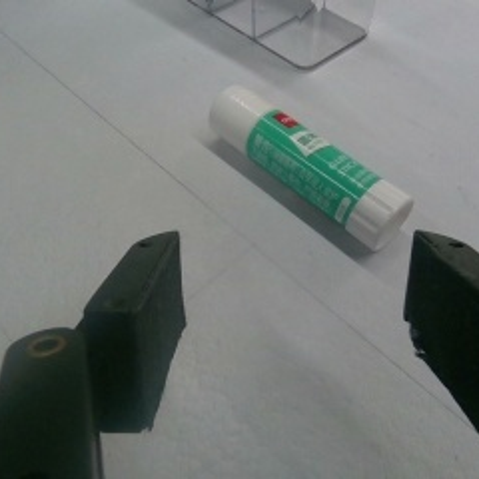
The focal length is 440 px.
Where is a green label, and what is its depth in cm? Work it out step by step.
Pixel: (306, 162)
Endpoints: (292, 188), (325, 140)
Size in the image = sqrt((325 - 292)^2 + (188 - 140)^2) = 58 px
Actual size ≈ 2.3 cm
Distance from the camera = focal length * actual size / size in the image = 440 * 2.3 / 58 = 17.4 cm
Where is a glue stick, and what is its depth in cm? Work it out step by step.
Pixel: (364, 204)
Endpoints: (290, 186), (324, 140)
Size in the image = sqrt((324 - 290)^2 + (186 - 140)^2) = 57 px
Actual size ≈ 2.3 cm
Distance from the camera = focal length * actual size / size in the image = 440 * 2.3 / 57 = 17.8 cm
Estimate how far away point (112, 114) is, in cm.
22.5
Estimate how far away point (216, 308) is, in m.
0.165
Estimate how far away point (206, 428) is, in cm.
14.2
